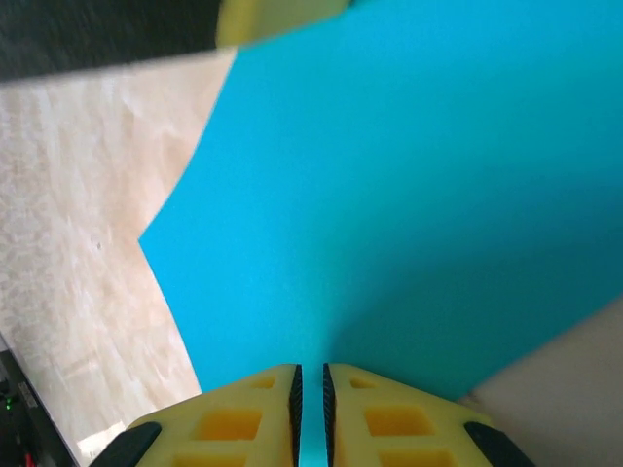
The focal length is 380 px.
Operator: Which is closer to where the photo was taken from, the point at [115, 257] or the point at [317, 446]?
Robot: The point at [317, 446] is in front.
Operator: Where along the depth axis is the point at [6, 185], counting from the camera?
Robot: That's 31.9 cm.
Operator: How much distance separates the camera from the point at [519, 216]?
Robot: It's roughly 6.4 cm from the lens.
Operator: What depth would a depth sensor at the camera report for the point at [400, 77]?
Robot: 7.4 cm or so.
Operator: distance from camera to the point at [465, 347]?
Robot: Looks like 7.3 cm.
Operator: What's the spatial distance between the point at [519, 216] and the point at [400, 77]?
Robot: About 3.4 cm, straight-line.
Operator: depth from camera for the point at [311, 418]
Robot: I'd say 10.2 cm.
